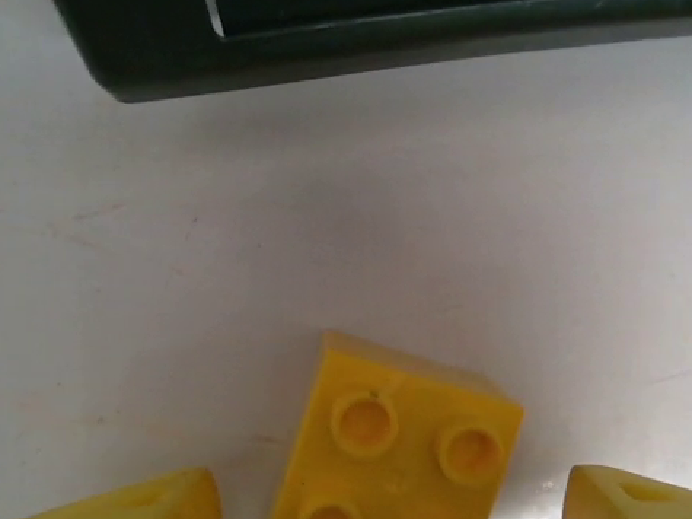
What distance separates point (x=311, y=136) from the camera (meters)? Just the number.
0.099
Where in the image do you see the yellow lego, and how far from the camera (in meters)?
(x=380, y=496), 0.081 m
